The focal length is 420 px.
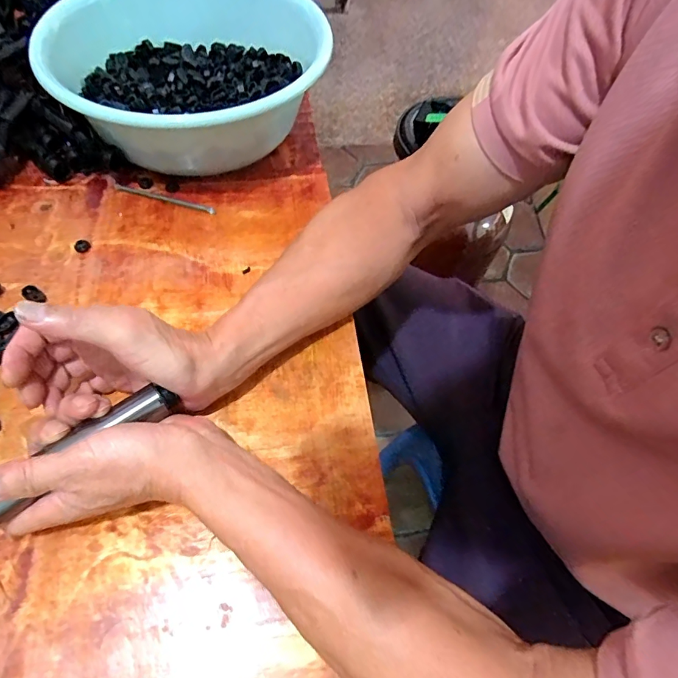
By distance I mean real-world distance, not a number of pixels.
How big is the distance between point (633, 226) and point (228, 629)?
0.33m

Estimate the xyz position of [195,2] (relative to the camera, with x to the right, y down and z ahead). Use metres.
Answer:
(-0.180, -0.407, 0.531)

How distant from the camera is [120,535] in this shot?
26.6 cm

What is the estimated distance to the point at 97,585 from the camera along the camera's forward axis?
0.25 metres

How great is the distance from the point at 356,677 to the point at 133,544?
16.8 centimetres

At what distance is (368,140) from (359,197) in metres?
1.46

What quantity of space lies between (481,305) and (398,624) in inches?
16.57

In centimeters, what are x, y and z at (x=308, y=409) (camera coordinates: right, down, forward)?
(-2.7, 5.9, 33.7)

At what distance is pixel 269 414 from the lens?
331 mm

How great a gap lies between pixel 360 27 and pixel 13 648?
245.1 centimetres

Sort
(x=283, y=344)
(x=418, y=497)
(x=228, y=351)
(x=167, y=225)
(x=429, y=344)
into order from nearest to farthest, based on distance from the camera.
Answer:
(x=228, y=351) → (x=283, y=344) → (x=167, y=225) → (x=429, y=344) → (x=418, y=497)

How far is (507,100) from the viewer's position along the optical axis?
29.6cm

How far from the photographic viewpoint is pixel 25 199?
1.388ft

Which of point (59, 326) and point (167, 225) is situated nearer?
point (59, 326)

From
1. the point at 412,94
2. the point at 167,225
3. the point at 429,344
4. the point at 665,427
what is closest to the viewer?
the point at 665,427

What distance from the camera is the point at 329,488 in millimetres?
306

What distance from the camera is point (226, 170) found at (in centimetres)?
47.3

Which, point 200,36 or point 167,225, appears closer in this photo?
point 167,225

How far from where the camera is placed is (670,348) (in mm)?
225

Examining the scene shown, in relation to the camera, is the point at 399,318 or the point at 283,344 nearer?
the point at 283,344

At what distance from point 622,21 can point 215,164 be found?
0.35m

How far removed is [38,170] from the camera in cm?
44.8

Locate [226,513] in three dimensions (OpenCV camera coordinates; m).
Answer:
(-0.067, 0.103, 0.232)
